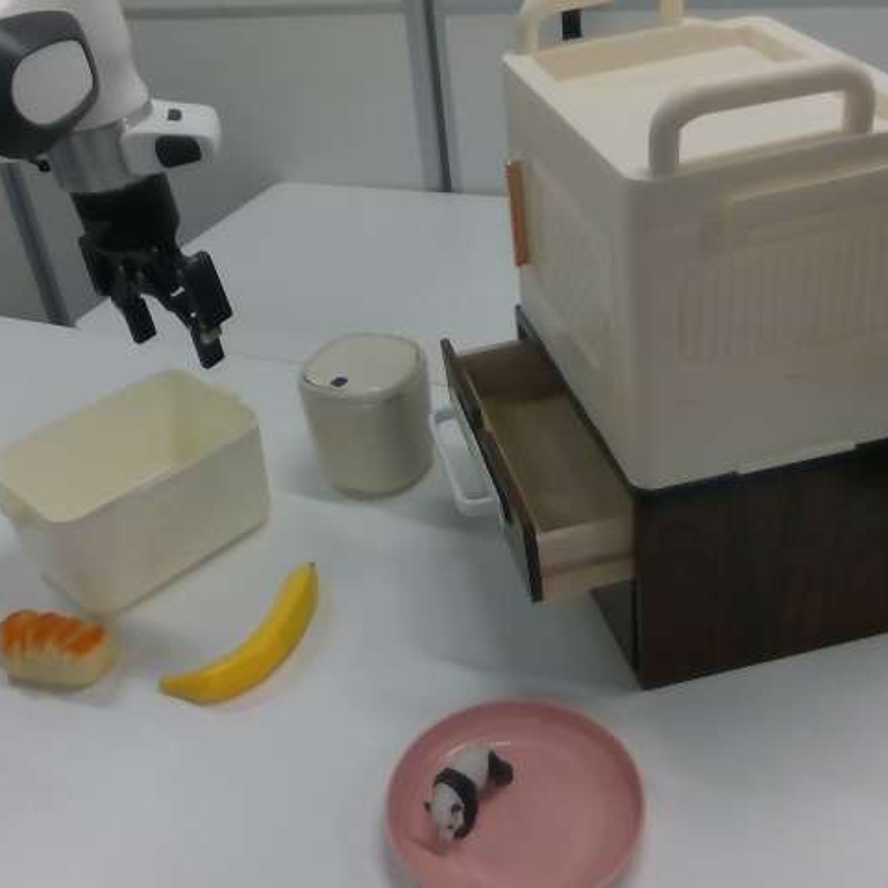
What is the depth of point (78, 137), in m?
0.81
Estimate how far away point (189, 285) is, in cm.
87.8
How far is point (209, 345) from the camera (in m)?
0.93
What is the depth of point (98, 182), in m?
0.83
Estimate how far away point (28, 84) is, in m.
0.72
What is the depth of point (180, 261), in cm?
88.1
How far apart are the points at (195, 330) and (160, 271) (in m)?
0.05
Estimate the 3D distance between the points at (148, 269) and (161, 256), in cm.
2.4
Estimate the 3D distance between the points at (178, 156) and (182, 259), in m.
0.08
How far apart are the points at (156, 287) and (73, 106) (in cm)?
18.1
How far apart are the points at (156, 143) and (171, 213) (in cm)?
6.9
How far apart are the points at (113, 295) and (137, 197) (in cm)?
13.6
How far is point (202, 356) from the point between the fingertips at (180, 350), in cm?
5.1
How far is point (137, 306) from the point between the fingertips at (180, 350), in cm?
5.6
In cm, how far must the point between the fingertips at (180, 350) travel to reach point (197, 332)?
6.8
